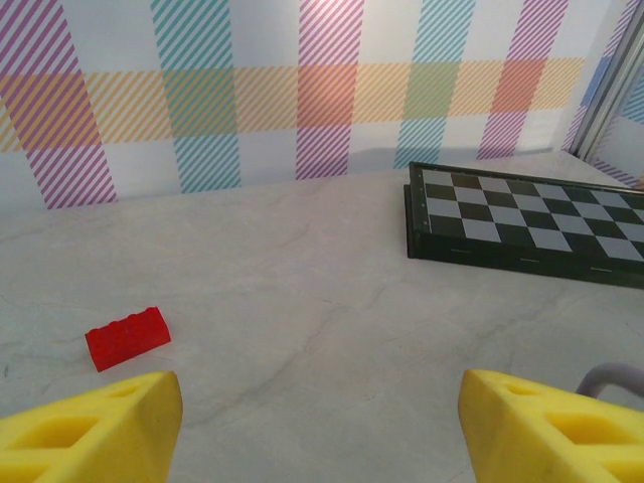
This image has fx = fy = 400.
Depth comparison of the surface at column 376, row 146 and the surface at column 43, row 231: the farther is the surface at column 376, row 146.
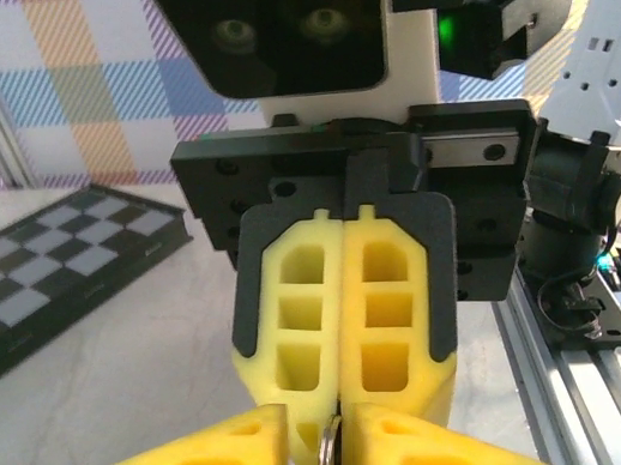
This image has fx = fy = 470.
Depth comparison of the surface at column 609, row 338 and the surface at column 365, row 239: the farther is the surface at column 609, row 338.
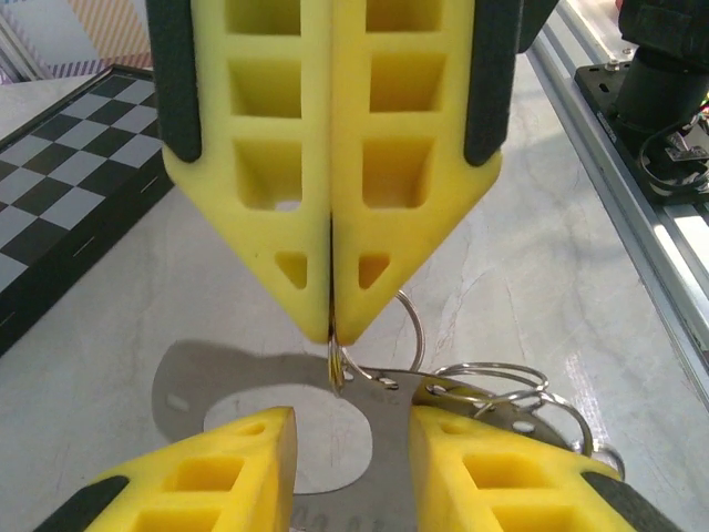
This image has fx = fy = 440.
Depth comparison of the surface at column 388, row 89 and the surface at column 622, row 351: the farther is the surface at column 622, row 351.
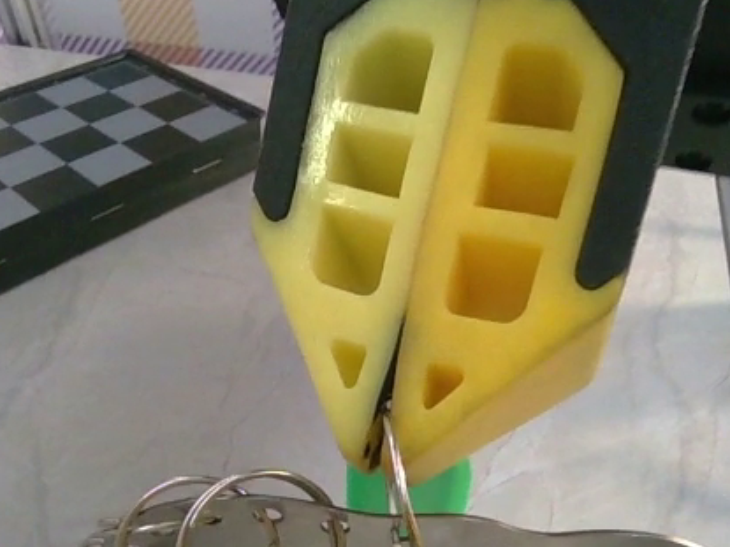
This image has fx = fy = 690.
Depth comparison of the surface at column 456, row 53 and the surface at column 625, row 393: the farther is the surface at column 625, row 393.
